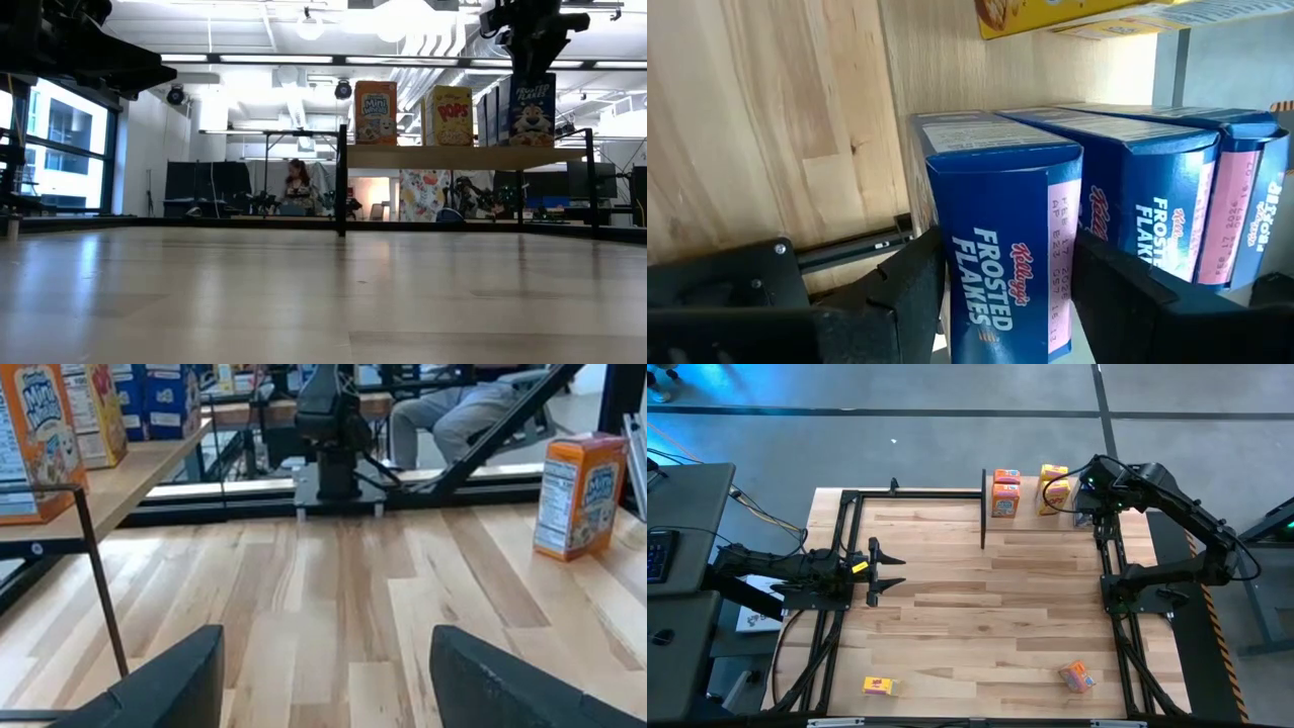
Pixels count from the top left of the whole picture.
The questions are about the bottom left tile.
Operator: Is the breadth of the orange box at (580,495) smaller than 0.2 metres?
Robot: yes
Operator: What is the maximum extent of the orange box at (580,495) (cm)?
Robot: I make the orange box at (580,495) about 13.0 centimetres.
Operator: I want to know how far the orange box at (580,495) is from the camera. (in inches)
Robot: Somewhere near 20.7 inches.
